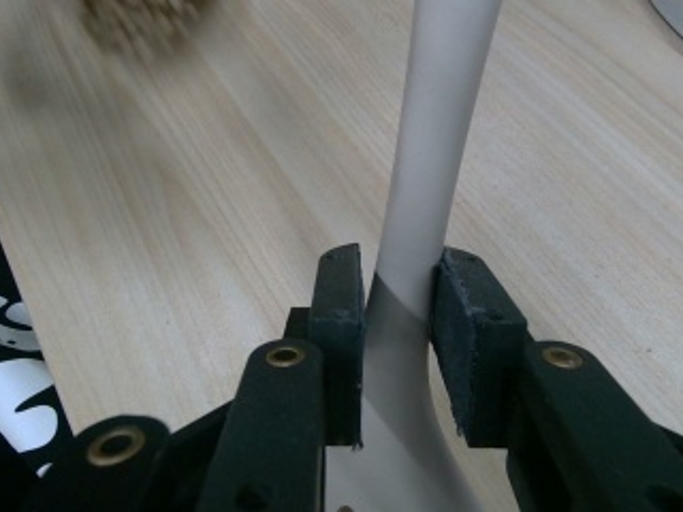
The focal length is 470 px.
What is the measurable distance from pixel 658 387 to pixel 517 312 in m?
0.09

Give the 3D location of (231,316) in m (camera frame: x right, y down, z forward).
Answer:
(-0.037, 0.020, 0.157)

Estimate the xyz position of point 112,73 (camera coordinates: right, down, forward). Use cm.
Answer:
(-9.9, -7.9, 20.3)

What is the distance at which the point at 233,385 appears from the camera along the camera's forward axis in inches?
5.88

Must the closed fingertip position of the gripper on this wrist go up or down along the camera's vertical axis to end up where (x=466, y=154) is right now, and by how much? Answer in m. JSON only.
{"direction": "up", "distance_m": 0.042}

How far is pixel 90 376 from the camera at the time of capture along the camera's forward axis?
15.9 cm

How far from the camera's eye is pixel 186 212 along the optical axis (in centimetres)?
17.4

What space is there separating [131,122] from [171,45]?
0.131 ft

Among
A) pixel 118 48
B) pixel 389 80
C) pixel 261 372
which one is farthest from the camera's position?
pixel 118 48

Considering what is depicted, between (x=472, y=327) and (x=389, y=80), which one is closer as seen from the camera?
(x=472, y=327)

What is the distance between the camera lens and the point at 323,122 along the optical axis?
6.95 inches

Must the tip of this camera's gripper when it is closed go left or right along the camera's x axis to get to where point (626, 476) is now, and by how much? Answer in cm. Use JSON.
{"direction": "right", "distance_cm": 1.7}

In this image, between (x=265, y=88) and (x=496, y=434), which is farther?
(x=265, y=88)

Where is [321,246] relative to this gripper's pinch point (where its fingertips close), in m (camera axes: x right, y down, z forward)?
(-0.020, -0.010, 0.048)

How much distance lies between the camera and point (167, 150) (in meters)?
0.18

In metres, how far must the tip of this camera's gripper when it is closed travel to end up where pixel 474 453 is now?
0.05

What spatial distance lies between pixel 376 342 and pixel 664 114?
136 mm

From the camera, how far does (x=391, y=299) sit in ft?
0.31

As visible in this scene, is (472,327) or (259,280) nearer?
(472,327)

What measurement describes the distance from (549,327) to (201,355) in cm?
11.1

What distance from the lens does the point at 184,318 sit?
16.0 centimetres

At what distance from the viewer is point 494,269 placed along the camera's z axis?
147 millimetres

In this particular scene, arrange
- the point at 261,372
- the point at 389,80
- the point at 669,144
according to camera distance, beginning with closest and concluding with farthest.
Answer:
1. the point at 261,372
2. the point at 669,144
3. the point at 389,80

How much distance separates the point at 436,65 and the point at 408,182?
21 mm

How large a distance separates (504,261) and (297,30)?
0.419 ft

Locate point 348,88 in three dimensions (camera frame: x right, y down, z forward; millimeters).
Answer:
(3, -65, 180)

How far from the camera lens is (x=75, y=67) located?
208mm
